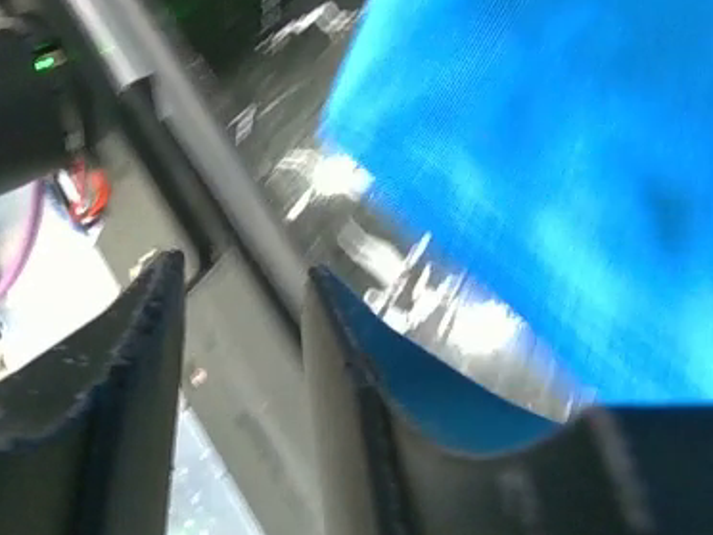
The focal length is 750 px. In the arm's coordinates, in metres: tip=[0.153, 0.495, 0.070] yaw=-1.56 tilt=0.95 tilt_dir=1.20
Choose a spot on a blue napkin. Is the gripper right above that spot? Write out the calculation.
Blue napkin: at (593, 87)
Going straight down, the gripper lands at: (394, 196)
Offset right in the picture ≈ 0.036 m
Offset up in the picture ≈ 0.040 m
Picture right, in the arm's axes = (cos(yaw), sin(yaw)) = (cos(-1.56), sin(-1.56)) = (0.011, -1.000)
Picture up, in the arm's axes = (-sin(yaw), cos(yaw)) = (1.000, 0.011)
Move = offset right × picture right + offset up × picture up = 0.036 × (0.011, -1.000) + 0.040 × (1.000, 0.011) = (0.040, -0.036) m
Goal = tip + move = (0.153, 0.495) + (0.040, -0.036) = (0.193, 0.459) m
Length of the move = √(0.040² + (-0.036)²) = 0.054 m
Lined up (within 0.02 m)? 0.054 ≥ 0.02, so no
